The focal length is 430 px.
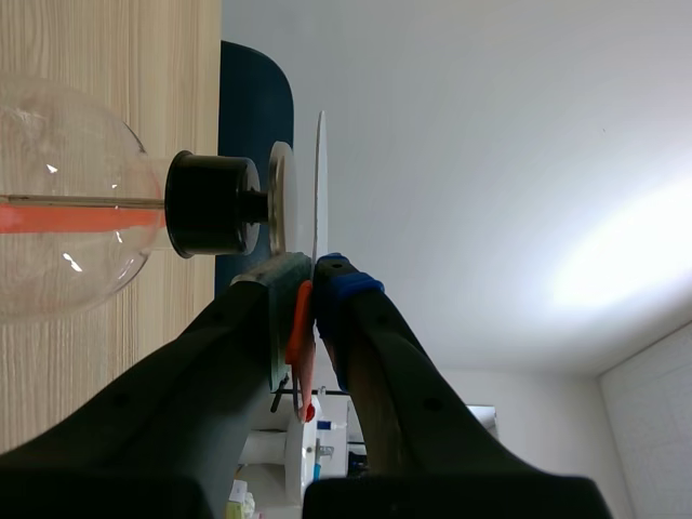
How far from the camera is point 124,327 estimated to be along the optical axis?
334mm

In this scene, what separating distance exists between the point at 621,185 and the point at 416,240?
659 millimetres

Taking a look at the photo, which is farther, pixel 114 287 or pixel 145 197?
pixel 114 287

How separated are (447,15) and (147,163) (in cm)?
95.1

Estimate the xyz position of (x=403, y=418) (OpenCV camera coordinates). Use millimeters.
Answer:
(8, 25, 64)

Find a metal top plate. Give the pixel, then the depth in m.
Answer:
(282, 199), 0.150 m

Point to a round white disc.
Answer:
(321, 184)

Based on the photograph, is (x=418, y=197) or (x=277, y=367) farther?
(x=418, y=197)

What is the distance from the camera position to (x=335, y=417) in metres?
2.424

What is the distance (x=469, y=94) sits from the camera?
3.470ft

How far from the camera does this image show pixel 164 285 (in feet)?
1.315

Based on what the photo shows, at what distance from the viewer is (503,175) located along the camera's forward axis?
4.146ft

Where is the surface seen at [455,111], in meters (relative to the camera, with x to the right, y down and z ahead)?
(0.269, -0.378, 1.098)

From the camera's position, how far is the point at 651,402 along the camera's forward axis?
2037 millimetres

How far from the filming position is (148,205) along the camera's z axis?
13.9 cm

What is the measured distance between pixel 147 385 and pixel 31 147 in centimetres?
11.5

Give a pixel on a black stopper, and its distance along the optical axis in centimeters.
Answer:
(211, 207), 14.1 centimeters

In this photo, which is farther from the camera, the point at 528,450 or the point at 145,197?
the point at 528,450

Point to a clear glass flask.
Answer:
[54, 211]

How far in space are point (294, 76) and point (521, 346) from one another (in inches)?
70.52

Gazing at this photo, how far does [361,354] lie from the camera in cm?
8.9
